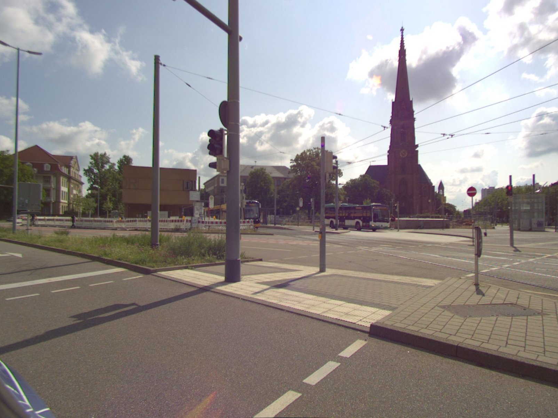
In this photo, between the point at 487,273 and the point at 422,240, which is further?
the point at 422,240

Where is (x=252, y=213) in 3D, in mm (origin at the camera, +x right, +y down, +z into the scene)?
(-3164, 521, 42374)

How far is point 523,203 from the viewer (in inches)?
1594

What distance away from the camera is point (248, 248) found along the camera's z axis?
16861mm

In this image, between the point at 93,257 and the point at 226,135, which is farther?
the point at 93,257

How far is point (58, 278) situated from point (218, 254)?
15.0 feet

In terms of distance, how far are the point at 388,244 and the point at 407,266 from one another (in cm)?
944

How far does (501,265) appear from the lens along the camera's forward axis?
10292mm

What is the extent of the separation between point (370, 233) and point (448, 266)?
26.7 meters

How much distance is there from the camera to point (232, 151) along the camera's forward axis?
7359 millimetres

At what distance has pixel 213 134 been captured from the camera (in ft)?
23.9

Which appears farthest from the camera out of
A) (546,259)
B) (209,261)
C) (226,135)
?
(546,259)

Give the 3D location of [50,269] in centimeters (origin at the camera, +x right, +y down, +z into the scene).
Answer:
(-618, 159, 962)

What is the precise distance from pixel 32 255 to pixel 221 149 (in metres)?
9.95

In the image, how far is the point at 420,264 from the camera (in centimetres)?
1071

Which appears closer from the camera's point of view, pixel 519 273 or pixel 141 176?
pixel 519 273

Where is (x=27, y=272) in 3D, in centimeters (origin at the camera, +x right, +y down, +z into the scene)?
(-641, 157, 910)

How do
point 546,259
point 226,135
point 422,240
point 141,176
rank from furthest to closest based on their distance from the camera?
point 141,176 → point 422,240 → point 546,259 → point 226,135

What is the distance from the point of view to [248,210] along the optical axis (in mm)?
40733

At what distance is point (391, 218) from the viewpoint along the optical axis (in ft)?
148

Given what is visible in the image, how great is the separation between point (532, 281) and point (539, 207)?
40873 millimetres

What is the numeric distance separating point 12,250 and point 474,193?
23.6 meters

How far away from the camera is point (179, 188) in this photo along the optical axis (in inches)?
1843
